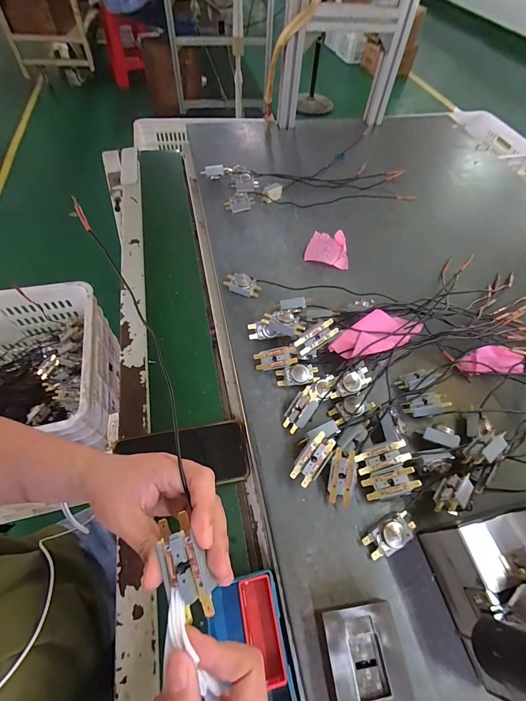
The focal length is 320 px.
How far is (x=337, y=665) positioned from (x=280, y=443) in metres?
0.20

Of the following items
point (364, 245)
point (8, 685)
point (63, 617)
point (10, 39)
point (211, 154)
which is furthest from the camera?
point (10, 39)

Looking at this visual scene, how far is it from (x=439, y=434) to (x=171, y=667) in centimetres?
34.9

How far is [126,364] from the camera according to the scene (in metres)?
0.47

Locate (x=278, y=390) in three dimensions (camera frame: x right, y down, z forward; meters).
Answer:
(0.021, 0.054, 0.434)

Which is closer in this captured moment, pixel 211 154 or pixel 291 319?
pixel 291 319

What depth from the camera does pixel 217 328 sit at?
0.52m

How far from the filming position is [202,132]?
0.95m

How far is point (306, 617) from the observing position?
0.30 meters

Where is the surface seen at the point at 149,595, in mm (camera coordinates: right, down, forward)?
(-118, 255, 331)

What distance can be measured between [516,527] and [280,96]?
1082mm

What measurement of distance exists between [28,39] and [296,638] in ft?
8.16

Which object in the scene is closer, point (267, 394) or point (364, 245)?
point (267, 394)

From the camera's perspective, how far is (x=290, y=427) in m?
0.40

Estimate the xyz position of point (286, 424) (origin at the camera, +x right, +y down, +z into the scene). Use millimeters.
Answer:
(30, 95, 405)

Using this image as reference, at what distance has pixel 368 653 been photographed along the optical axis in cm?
28.1

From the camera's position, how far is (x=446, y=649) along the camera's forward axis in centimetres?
30.2

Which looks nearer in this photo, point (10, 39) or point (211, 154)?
point (211, 154)

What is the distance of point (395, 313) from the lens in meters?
0.47

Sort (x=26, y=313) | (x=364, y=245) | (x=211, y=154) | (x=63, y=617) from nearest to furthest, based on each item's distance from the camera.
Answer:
(x=63, y=617) < (x=364, y=245) < (x=26, y=313) < (x=211, y=154)

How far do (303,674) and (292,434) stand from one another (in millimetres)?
217

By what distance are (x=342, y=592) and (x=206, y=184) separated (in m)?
0.73

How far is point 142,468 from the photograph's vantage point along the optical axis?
0.24 meters
